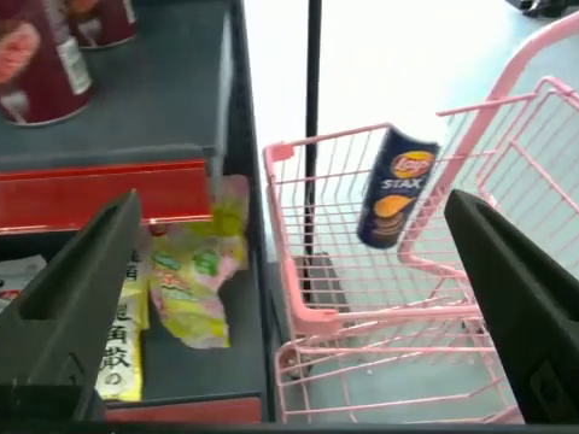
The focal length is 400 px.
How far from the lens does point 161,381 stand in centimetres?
53.3

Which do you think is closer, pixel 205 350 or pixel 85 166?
pixel 85 166

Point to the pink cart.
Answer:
(333, 140)

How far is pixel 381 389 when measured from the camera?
102.3 cm

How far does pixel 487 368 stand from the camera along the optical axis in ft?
3.40

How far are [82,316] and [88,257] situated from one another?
16mm

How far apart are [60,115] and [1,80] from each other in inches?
1.46

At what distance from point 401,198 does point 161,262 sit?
330 millimetres

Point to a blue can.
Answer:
(397, 186)

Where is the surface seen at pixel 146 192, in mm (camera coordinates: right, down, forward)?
(-85, -14, 226)

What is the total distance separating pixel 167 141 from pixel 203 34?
0.19m

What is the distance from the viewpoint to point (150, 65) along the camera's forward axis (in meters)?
0.32

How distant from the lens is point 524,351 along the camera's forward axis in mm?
88

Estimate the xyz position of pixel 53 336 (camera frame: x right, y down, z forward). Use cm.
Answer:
(-4.3, 2.2, 6.9)

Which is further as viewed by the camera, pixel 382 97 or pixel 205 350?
pixel 382 97

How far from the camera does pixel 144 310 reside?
594mm

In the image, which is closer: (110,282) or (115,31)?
(110,282)

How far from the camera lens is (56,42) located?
0.731 feet

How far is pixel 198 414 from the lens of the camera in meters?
0.53
